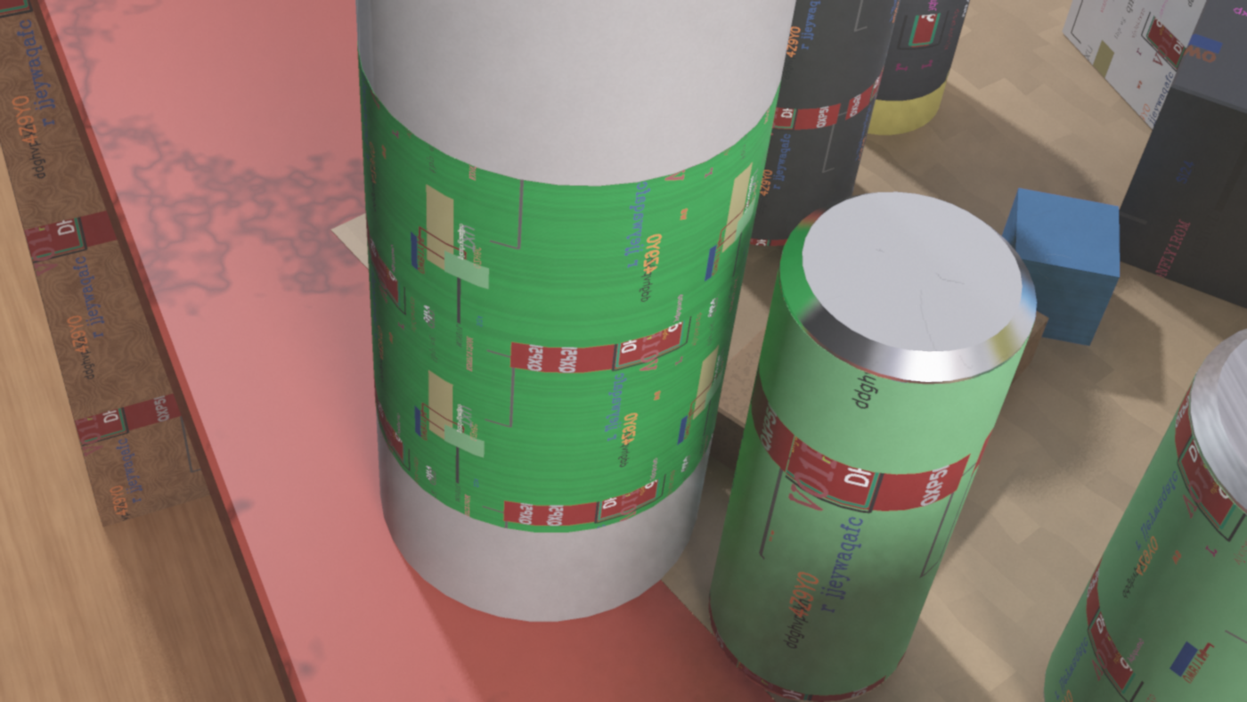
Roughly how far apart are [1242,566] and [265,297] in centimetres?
29.0

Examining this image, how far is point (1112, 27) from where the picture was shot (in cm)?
59.2

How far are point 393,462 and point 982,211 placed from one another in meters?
0.231

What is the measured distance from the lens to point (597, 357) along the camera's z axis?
0.361 meters

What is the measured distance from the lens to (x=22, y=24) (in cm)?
106.8

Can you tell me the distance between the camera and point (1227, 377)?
348mm

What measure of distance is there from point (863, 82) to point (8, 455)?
3.926ft

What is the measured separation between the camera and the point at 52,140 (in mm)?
1142

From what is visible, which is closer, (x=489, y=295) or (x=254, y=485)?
(x=489, y=295)

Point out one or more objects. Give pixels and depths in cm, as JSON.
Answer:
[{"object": "can", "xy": [863, 437], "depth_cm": 34.5}]

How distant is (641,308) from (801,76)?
0.148 metres

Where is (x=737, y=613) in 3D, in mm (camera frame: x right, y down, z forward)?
(28, 64, 415)

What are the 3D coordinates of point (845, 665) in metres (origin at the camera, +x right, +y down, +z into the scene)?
(0.054, 0.077, 0.411)

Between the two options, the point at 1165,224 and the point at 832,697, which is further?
the point at 1165,224

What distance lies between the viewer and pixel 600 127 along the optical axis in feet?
1.022

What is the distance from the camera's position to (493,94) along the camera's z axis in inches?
12.15

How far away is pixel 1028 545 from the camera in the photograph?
467 millimetres
